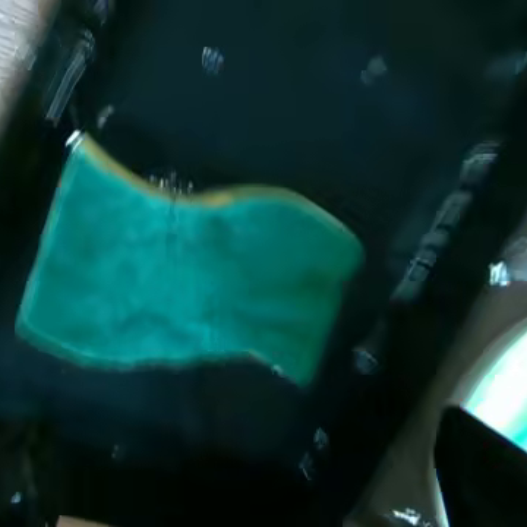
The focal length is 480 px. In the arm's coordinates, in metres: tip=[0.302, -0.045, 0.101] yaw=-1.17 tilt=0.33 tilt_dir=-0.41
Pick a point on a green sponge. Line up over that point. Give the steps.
Green sponge: at (182, 280)
Spot straight below the gripper: (195, 309)
Gap right in the picture ≈ -0.004 m
Gap up in the picture ≈ 0.011 m
Picture right, in the arm's axes = (cos(yaw), sin(yaw)) = (cos(-1.17), sin(-1.17)) = (0.390, -0.921)
Picture up, in the arm's axes = (-sin(yaw), cos(yaw)) = (0.921, 0.390)
Move = gap right × picture right + gap up × picture up = -0.004 × (0.390, -0.921) + 0.011 × (0.921, 0.390) = (0.009, 0.008) m
New position = tip + move = (0.302, -0.045) + (0.009, 0.008) = (0.311, -0.037) m
Length of the move = √(0.009² + 0.008²) = 0.012 m
Lined up before the move (within 0.02 m)? 0.012 < 0.02, so yes
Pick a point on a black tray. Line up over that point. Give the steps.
Black tray: at (195, 445)
Spot straight below the gripper: (195, 309)
Gap right in the picture ≈ 0.003 m
Gap up in the picture ≈ -0.080 m
Picture right, in the arm's axes = (cos(yaw), sin(yaw)) = (cos(-1.17), sin(-1.17)) = (0.390, -0.921)
Picture up, in the arm's axes = (-sin(yaw), cos(yaw)) = (0.921, 0.390)
Move = gap right × picture right + gap up × picture up = 0.003 × (0.390, -0.921) + (-0.080) × (0.921, 0.390) = (-0.073, -0.034) m
New position = tip + move = (0.302, -0.045) + (-0.073, -0.034) = (0.229, -0.079) m
Length of the move = √((-0.073)² + (-0.034)²) = 0.081 m
Lined up before the move (within 0.02 m)? 0.081 ≥ 0.02, so no
